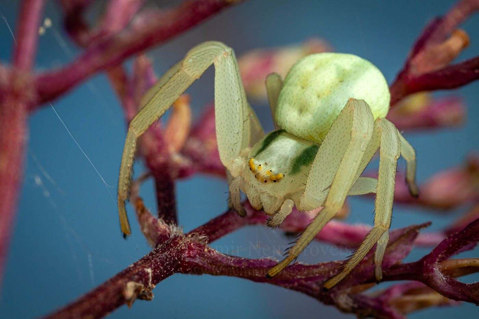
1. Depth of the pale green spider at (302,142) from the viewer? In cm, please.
2.9 centimetres, roughly.
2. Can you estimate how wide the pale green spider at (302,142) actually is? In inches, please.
About 0.4 inches, judging by the image.
